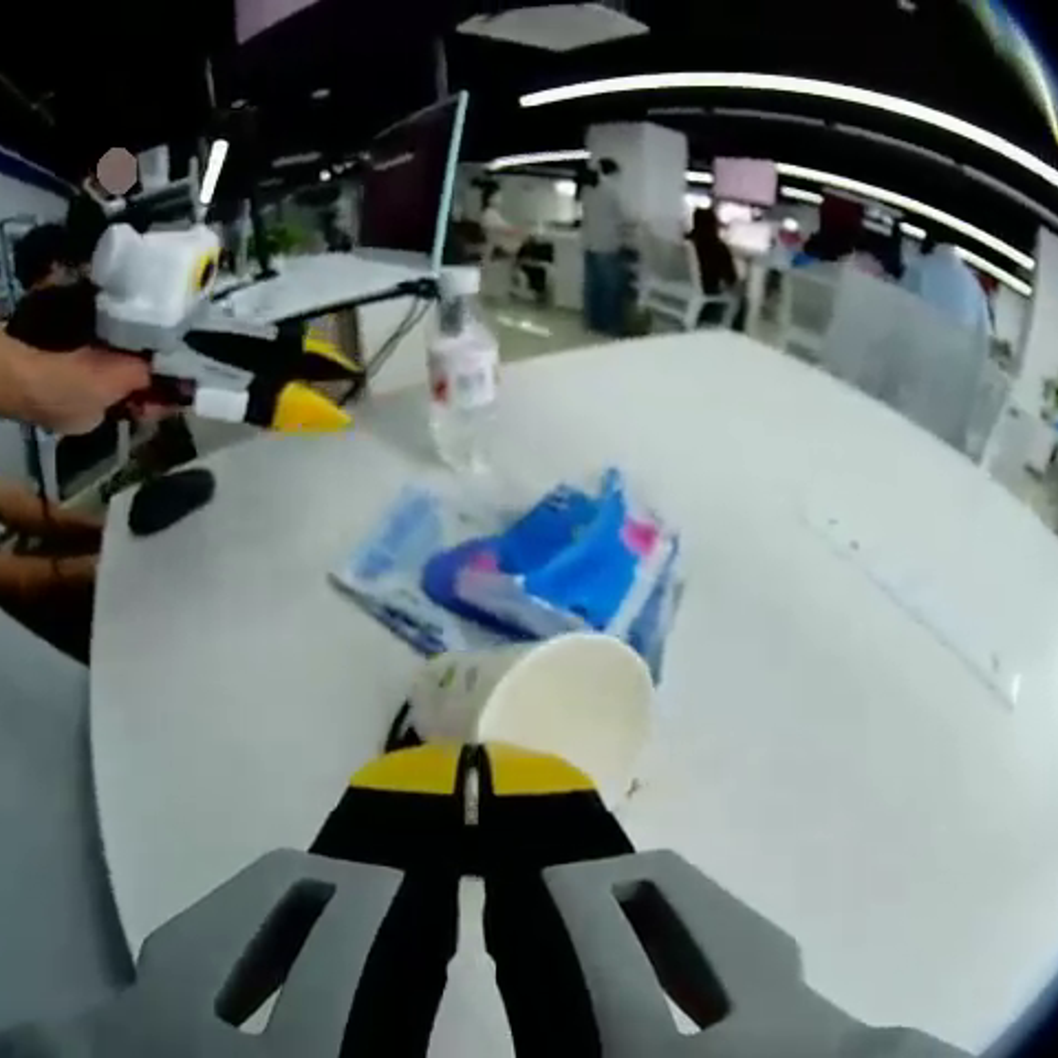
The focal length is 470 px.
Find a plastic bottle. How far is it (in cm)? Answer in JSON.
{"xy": [466, 347], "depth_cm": 34.9}
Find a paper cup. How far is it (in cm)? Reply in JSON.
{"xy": [567, 695], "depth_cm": 13.5}
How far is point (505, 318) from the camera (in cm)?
369.1
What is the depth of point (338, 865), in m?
0.058
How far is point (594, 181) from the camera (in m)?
2.742
